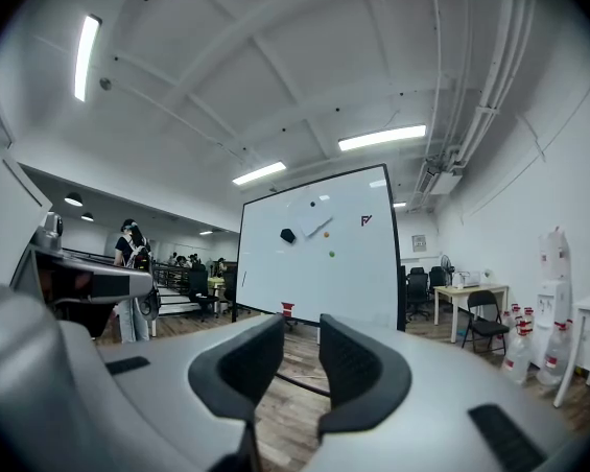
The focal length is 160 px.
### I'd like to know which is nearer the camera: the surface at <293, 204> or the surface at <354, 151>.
That would be the surface at <293, 204>.

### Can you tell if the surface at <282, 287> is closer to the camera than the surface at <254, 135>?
yes

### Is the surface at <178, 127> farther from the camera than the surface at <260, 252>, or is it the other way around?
The surface at <178, 127>, I'd say.

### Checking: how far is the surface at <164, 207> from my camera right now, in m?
Around 3.00 meters.

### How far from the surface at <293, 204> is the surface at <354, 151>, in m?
Approximately 2.91 meters.

